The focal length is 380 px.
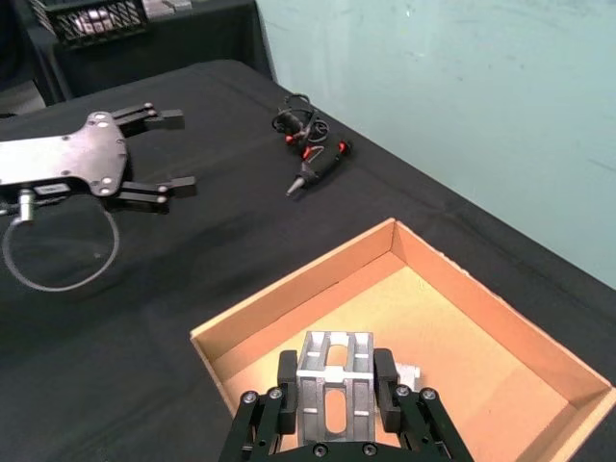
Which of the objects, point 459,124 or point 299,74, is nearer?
point 459,124

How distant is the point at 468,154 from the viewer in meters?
0.72

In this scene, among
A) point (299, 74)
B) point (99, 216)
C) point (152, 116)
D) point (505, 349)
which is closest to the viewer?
point (505, 349)

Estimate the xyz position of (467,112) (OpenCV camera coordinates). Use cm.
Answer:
(29.0, -21.7, 68.3)

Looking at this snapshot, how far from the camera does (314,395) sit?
0.14 meters

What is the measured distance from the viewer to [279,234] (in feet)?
1.30

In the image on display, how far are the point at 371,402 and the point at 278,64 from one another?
3.905 feet

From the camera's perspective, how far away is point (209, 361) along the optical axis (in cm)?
29.3

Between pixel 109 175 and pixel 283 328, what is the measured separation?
0.19 meters

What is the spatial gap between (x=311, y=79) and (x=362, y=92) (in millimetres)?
218

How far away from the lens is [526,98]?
0.58m

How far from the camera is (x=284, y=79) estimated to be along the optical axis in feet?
3.89

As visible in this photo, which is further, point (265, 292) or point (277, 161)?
point (277, 161)

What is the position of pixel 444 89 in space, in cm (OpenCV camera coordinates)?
(25.6, -26.7, 70.5)

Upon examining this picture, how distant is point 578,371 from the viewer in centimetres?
24.9

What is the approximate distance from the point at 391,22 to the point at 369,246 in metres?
0.59

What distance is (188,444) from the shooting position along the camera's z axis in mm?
256

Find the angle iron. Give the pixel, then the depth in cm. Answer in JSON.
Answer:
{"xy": [335, 380], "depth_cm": 14.4}
